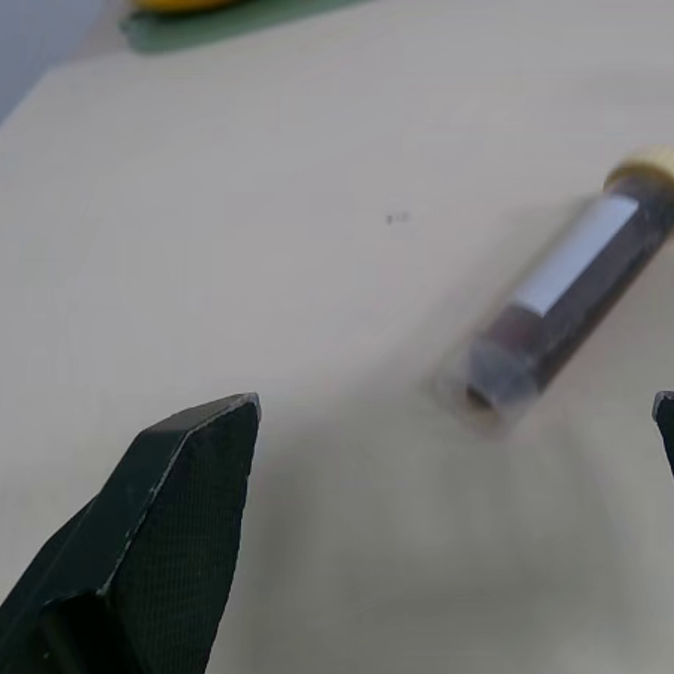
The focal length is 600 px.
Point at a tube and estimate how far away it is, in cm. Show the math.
Position in the image: (569, 291)
Edges: (540, 260), (604, 316)
Size in pixels = √((604 − 540)² + (316 − 260)²) = 85 px
Physical size ≈ 2.7 cm
Distance = focal length × physical size ÷ size in pixels = 600 × 2.7 ÷ 85 = 19.1 cm
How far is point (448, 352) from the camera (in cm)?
20.0
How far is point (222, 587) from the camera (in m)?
0.083
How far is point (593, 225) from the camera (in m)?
0.192
